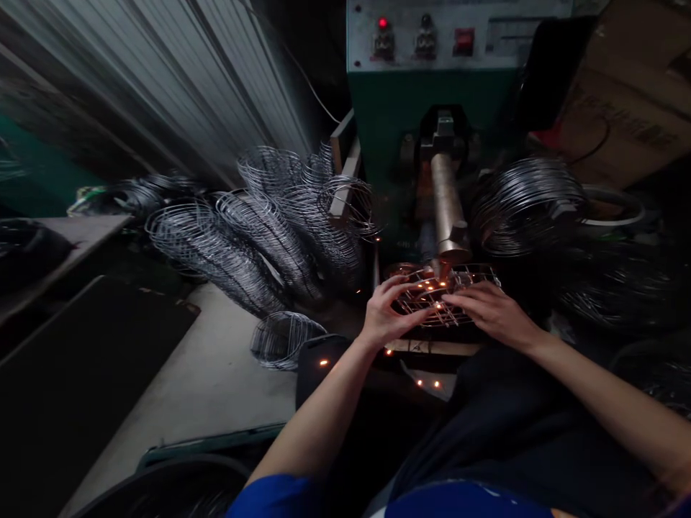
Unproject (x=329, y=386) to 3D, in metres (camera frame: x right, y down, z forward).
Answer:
(-0.020, 0.230, 0.321)

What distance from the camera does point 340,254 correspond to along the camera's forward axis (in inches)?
29.95

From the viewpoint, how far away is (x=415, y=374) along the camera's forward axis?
0.791 m

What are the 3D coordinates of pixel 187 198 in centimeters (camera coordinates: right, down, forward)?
(-81.7, -42.6, 140.7)

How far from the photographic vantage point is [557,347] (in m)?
0.236

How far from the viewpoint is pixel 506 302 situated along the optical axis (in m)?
0.261

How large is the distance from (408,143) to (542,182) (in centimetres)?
27.5

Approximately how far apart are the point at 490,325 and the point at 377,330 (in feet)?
0.536

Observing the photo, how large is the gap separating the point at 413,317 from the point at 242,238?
61.4cm

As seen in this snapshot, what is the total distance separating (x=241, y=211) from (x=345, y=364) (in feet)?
2.156

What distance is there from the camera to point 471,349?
2.289ft

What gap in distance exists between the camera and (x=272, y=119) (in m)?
1.099

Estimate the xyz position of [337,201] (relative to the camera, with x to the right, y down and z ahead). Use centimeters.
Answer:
(-1.3, -14.1, 42.9)

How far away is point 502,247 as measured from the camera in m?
0.465

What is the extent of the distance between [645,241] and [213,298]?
1.911m

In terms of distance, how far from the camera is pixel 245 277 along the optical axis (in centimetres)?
82.8

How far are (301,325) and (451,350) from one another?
1.699 feet

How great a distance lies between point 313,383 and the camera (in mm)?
384
